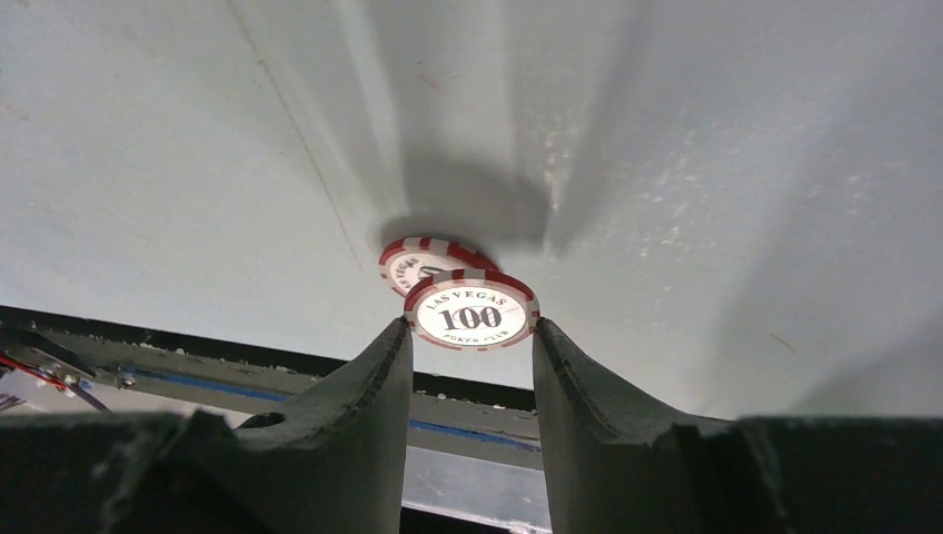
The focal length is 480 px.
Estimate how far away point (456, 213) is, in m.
0.139
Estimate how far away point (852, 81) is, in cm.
8.5
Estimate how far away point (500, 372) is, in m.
0.230
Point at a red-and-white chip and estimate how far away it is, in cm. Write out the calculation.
Pixel: (473, 306)
Edges: (405, 310), (538, 310)
Size in pixels = 538 - 405 = 133 px
Real size ~ 3.8 cm
Distance from the camera = focal length * real size / size in pixels = 480 * 3.8 / 133 = 13.7 cm
